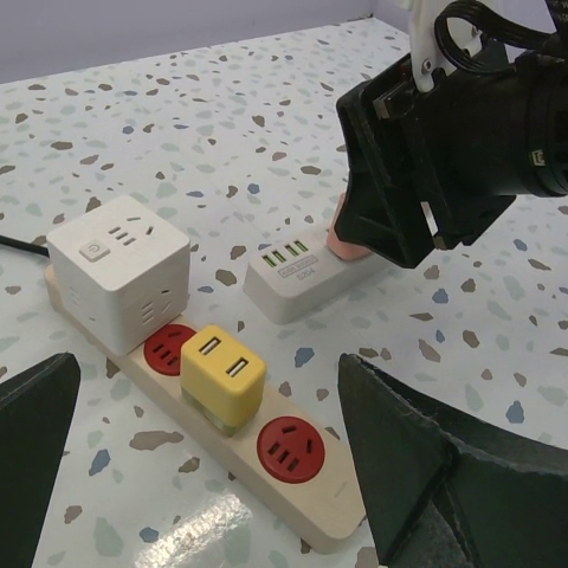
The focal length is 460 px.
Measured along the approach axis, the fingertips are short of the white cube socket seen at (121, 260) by 0.092 m.
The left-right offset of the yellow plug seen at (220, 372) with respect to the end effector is 0.003 m to the right.
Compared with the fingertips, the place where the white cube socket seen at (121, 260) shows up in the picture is higher.
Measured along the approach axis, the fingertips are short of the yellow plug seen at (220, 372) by 0.035 m.
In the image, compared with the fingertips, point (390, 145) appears higher.
